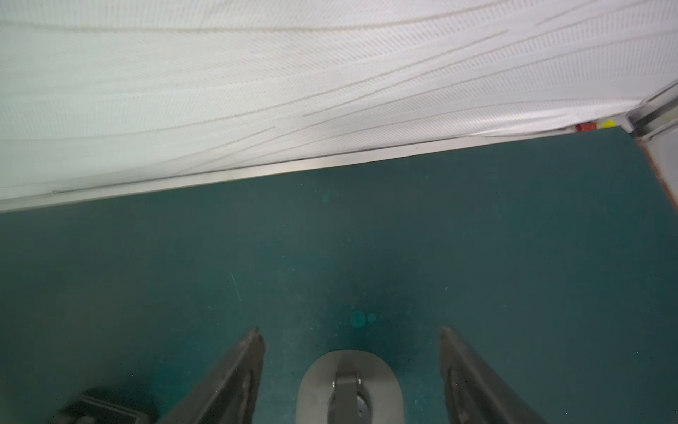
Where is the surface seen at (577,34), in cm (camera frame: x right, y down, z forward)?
(17.1, -12.0, 17.8)

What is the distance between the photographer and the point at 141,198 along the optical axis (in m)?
0.250

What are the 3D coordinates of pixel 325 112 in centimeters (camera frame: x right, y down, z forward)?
(-2.2, -7.8, 21.6)

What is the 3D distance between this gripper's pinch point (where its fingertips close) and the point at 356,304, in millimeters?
122

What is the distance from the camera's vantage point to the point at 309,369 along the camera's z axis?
19.6 centimetres

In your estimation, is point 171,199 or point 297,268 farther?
point 171,199

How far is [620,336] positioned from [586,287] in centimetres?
4.0

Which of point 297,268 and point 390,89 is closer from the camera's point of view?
point 390,89

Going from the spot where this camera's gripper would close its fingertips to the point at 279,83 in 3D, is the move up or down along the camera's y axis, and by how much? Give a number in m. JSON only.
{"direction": "up", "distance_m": 0.137}

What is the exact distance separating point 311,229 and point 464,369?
17.6 centimetres

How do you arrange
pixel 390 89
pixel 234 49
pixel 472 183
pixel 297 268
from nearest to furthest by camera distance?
pixel 234 49, pixel 390 89, pixel 297 268, pixel 472 183

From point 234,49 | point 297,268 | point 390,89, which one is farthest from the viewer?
point 297,268

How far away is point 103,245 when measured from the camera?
0.772 feet

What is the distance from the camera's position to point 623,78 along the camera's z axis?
0.230m

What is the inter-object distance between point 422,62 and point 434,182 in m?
0.106

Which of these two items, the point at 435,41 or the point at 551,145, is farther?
the point at 551,145

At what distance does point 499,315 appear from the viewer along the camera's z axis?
0.674 feet

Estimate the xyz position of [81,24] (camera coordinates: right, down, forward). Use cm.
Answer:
(-14.6, -9.2, 12.9)

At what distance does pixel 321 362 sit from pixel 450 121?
0.814 feet

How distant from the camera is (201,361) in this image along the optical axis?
0.661 feet

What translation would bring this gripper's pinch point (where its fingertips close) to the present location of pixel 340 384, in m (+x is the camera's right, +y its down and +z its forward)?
(-0.005, 0.080, 0.090)

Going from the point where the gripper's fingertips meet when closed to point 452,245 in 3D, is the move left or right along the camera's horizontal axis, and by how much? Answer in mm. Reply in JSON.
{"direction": "right", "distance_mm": 98}

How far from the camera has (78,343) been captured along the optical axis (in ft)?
0.684

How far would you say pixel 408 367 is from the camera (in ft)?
0.644

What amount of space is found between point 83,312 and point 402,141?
34.2cm

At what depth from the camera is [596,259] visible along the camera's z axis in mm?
217
